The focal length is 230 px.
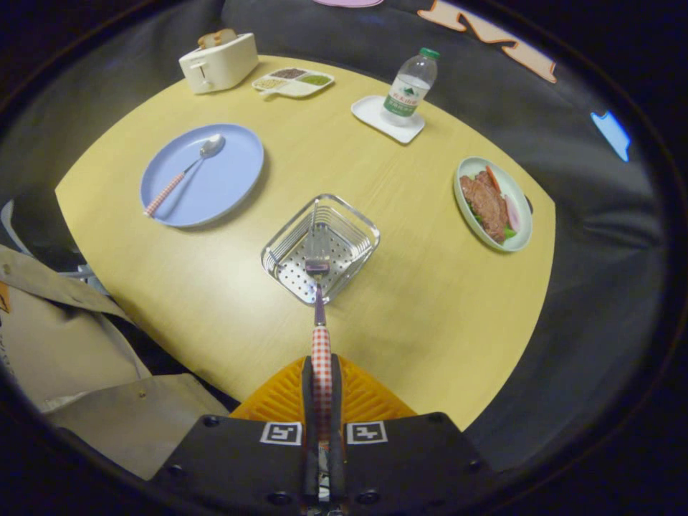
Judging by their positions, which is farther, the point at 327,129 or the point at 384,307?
the point at 327,129

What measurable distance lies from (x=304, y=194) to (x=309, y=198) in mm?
11

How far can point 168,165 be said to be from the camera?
28.5 cm

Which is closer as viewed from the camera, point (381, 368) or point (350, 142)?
point (381, 368)

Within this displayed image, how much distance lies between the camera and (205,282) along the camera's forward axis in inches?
11.06

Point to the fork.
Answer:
[319,315]

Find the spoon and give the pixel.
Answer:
(185,173)

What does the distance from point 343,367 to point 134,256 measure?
0.375m

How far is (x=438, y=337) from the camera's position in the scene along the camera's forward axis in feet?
1.043

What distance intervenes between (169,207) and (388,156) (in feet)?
1.217

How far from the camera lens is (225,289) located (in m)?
0.284

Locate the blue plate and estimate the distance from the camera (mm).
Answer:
[233,172], 308 mm

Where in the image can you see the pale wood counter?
(434, 301)

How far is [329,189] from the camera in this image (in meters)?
0.335

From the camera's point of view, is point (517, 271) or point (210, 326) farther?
point (517, 271)

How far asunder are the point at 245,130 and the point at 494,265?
0.493 meters

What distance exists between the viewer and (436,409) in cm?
29.5

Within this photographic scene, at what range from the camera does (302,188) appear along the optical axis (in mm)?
329

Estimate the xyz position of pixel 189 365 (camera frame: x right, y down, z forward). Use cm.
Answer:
(-22.1, 17.8, 25.2)

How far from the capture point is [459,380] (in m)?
0.310

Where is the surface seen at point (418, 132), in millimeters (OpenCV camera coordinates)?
(156, -291, 393)

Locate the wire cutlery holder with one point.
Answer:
(320, 247)
